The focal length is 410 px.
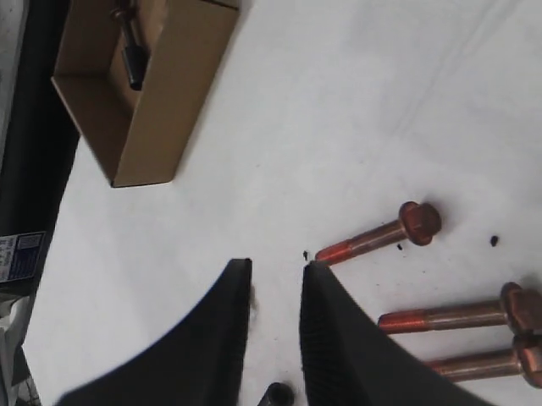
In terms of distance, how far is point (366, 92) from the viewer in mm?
211

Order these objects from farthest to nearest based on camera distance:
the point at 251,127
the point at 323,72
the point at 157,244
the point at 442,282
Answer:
the point at 157,244, the point at 251,127, the point at 323,72, the point at 442,282

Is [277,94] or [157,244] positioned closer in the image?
[277,94]

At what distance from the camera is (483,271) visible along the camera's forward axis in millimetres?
175

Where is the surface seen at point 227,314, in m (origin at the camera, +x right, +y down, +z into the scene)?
(-0.012, 0.029, 0.093)

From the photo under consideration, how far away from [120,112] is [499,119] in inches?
13.07

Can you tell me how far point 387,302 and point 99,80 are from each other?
1.161 ft

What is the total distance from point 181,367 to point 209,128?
24.6 cm

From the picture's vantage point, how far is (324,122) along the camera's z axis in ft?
0.755

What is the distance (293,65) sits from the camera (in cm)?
24.5

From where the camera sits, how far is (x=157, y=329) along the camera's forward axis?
373 mm

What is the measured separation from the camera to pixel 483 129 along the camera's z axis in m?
0.173

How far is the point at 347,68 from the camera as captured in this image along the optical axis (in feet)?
0.716

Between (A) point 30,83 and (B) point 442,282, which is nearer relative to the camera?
(B) point 442,282

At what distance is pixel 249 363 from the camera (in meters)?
0.286

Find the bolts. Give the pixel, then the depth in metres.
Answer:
(382, 238), 0.201 metres

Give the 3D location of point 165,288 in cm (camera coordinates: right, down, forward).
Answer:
(-10.1, 9.1, 36.1)

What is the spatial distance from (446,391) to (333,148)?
16.9 cm
